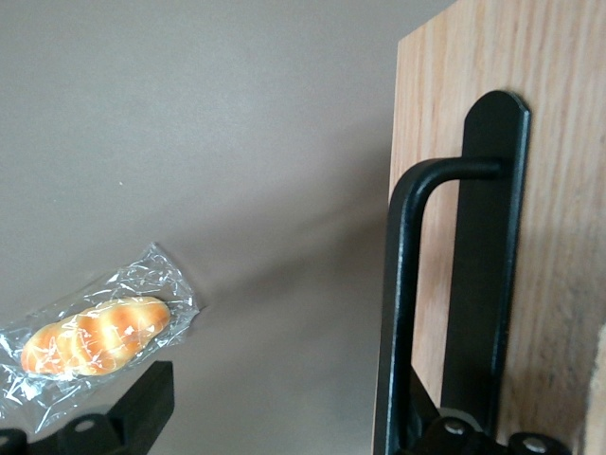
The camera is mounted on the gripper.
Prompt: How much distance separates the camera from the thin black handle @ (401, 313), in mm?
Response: Approx. 113 millimeters

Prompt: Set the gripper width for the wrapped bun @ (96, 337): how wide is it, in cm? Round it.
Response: Approx. 6 centimeters

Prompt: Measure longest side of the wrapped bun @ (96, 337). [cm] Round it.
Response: Approx. 14 centimeters

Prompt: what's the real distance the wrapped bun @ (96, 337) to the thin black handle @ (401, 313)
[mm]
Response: Approx. 309 millimeters

